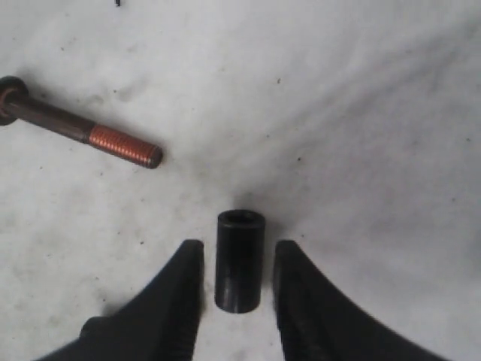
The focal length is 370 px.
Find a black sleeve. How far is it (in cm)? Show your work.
Position in the image: (239, 259)
Edge pixels: (237, 313), (242, 209)
Apparent span = sqrt((242 - 237)^2 + (313 - 209)^2) = 104 px
Real span: about 3.8 cm
Depth = focal length * real span / apparent span = 370 * 3.8 / 104 = 13.5 cm
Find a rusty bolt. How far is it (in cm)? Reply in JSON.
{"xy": [83, 135], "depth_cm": 14.5}
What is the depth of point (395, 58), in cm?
12.3
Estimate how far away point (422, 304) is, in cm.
13.7
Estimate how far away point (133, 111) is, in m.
0.149
